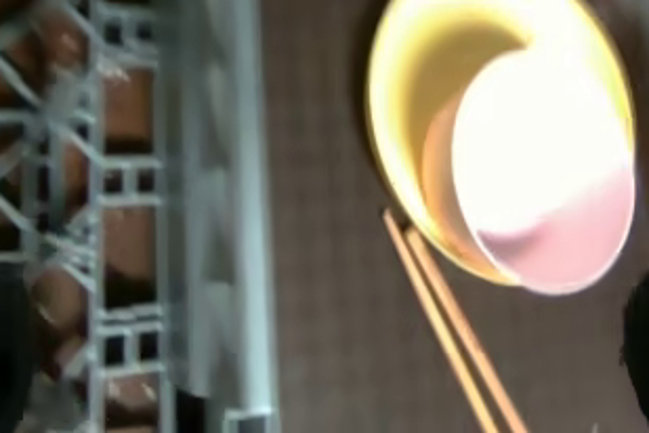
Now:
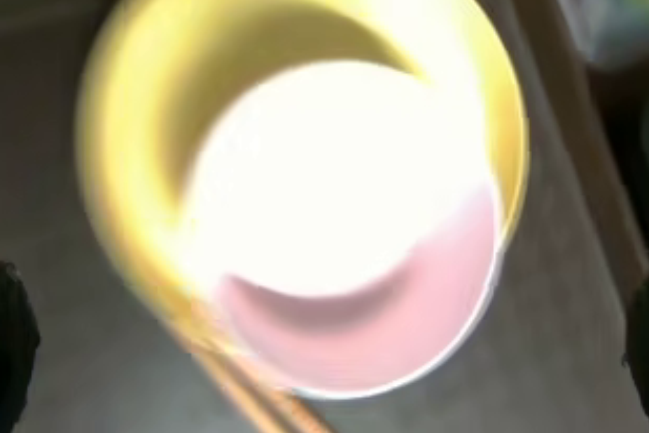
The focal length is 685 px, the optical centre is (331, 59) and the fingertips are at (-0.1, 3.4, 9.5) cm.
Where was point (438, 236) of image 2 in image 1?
[581, 200]
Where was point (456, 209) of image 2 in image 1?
[597, 184]
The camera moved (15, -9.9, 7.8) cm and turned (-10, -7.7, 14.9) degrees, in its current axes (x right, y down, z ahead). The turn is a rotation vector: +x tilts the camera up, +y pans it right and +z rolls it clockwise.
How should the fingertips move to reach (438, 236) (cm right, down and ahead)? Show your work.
In image 1: (581, 200)
Lens distortion: small
Corrected for the turn = (581, 200) rotated by (10, 7.7, -14.9) degrees = (701, 0)
Shift in x = 701 - 438 = 263 px
Pixels from centre = 701 - 331 = 370 px
Depth = (focal length · move right - pixels from centre · move ahead) / shift = (685 · 15 - 370 · 7.8) / 263 = (10275 - 2886) / 263 = 7389 / 263 = 28.1 cm
Right of the camera = (x - centre x) · depth / focal length = (438 - 331) · 28.1 / 685 = 4.4 cm
Down from the camera = (y - centre y) · depth / focal length = (236 - 59) · 28.1 / 685 = 7.3 cm
From the fingertips = (right, down, depth) - fingertips = (4.4, 7.3, 28.1) - (-0.1, 3.4, 9.5) = (4.5, 3.9, 18.6) cm
Between the fingers? no
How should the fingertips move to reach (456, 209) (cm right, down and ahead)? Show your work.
In image 1: (597, 184)
Lens distortion: small
Corrected for the turn = (597, 184) rotated by (10, 7.7, -14.9) degrees = (715, -20)
Shift in x = 715 - 456 = 259 px
Pixels from centre = 715 - 331 = 384 px
Depth = (focal length · move right - pixels from centre · move ahead) / shift = (685 · 15 - 384 · 7.8) / 259 = (10275 - 2995.2) / 259 = 7279.8 / 259 = 28.1 cm
Right of the camera = (x - centre x) · depth / focal length = (456 - 331) · 28.1 / 685 = 5.1 cm
Down from the camera = (y - centre y) · depth / focal length = (209 - 59) · 28.1 / 685 = 6.2 cm
From the fingertips = (right, down, depth) - fingertips = (5.1, 6.2, 28.1) - (-0.1, 3.4, 9.5) = (5.2, 2.8, 18.6) cm
Between the fingers? no
